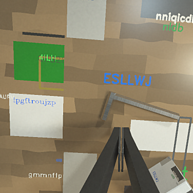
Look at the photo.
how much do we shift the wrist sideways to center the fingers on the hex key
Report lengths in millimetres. 14 right
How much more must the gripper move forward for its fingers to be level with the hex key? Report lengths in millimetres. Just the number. 17
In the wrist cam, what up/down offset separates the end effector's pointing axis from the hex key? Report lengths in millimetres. 26 up
